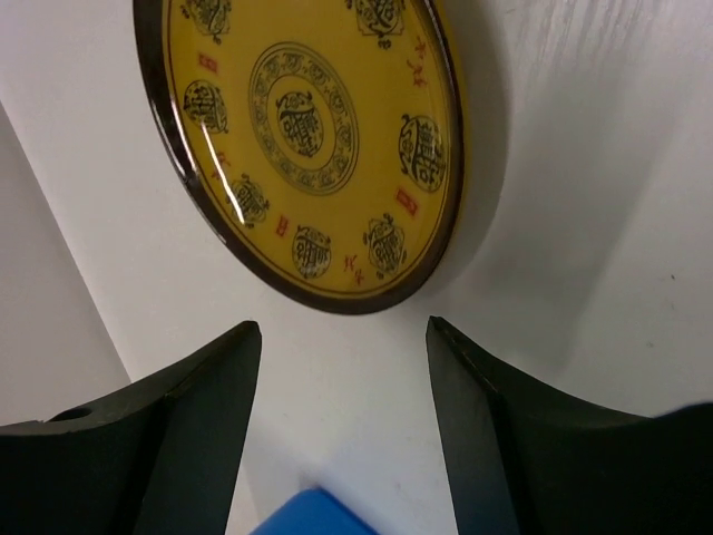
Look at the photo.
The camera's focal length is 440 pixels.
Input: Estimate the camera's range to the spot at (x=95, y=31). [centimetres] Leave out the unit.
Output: 22.9
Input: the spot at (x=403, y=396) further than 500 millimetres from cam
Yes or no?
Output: no
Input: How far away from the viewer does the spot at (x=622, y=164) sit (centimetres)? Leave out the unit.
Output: 10.4
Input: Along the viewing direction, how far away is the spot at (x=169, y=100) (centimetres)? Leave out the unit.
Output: 19.0
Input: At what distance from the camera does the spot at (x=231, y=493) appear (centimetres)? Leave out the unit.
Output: 11.3
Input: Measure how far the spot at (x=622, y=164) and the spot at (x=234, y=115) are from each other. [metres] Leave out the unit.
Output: 0.142
